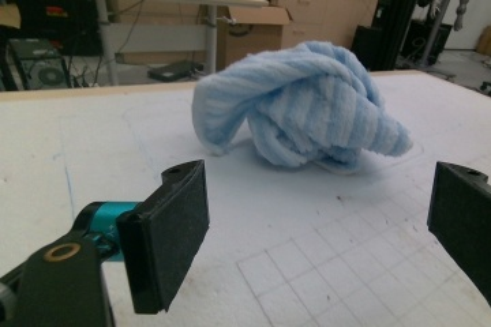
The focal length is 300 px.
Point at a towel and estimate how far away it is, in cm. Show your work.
Location: (299, 108)
Endpoints: (194, 94), (385, 111)
Apparent size = √((385 - 194)² + (111 - 94)²) = 192 px
Actual size ≈ 15.0 cm
Depth = focal length · actual size / apparent size = 300 · 15.0 / 192 = 23.4 cm
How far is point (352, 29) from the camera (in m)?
3.04
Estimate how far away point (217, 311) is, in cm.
14.4
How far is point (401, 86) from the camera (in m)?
0.54
